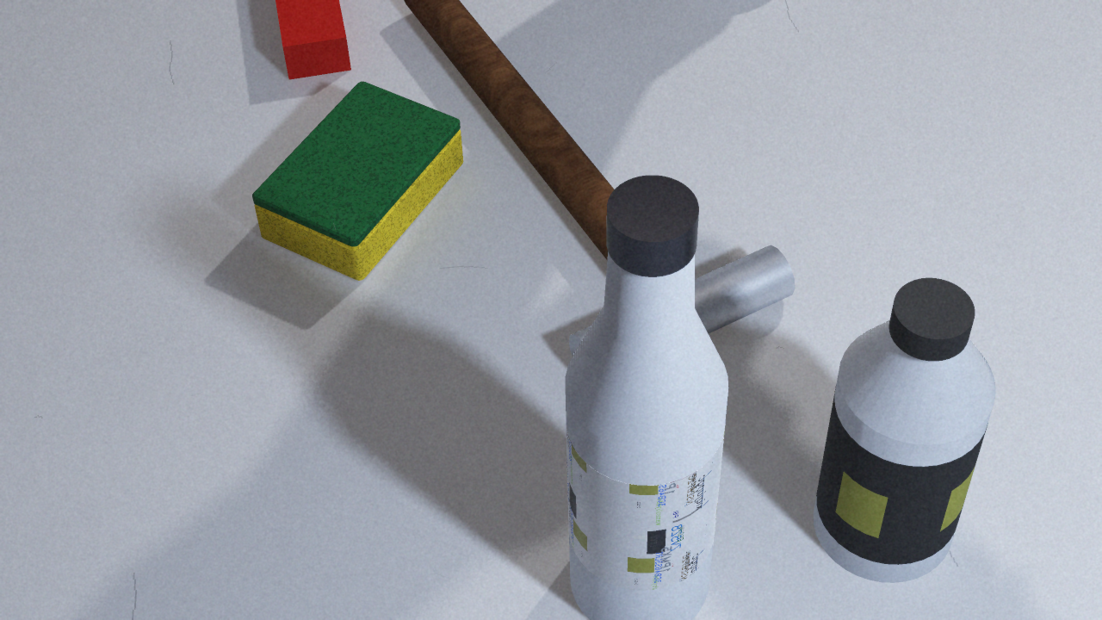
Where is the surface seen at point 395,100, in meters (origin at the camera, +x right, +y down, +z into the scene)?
(-0.081, -0.109, 0.870)

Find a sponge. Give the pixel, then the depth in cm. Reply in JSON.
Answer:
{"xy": [359, 180], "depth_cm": 83.3}

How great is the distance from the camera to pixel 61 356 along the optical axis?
806 millimetres

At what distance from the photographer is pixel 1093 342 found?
0.798 meters

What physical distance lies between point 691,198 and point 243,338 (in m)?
0.333

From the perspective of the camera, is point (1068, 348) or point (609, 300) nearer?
point (609, 300)

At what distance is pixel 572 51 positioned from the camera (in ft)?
3.081

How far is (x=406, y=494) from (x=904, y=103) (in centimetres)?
35.7

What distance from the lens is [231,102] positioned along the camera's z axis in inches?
36.14

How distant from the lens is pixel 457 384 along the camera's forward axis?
790 millimetres

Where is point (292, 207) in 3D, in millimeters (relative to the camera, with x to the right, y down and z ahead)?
(-127, -50, 822)

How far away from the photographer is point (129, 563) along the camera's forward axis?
731mm

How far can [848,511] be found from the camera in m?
0.691

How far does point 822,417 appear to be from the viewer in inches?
30.43

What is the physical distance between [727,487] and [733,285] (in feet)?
0.331

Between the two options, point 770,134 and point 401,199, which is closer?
point 401,199

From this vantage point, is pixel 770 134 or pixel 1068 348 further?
pixel 770 134

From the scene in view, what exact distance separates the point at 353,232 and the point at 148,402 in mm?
126
